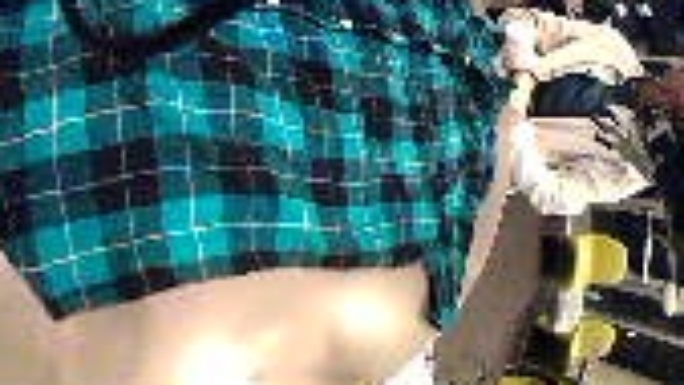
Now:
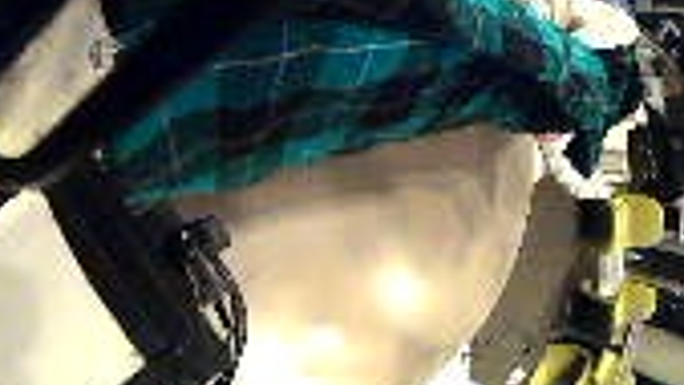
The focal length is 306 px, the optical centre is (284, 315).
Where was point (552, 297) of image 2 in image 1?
[509, 329]
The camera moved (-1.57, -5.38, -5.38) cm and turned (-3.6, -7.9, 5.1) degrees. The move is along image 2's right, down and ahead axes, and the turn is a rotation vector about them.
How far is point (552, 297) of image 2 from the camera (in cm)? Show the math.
Match in image 1: (509, 329)
Lens distortion: too large to triangulate
Estimated depth ≈ 197.6 cm
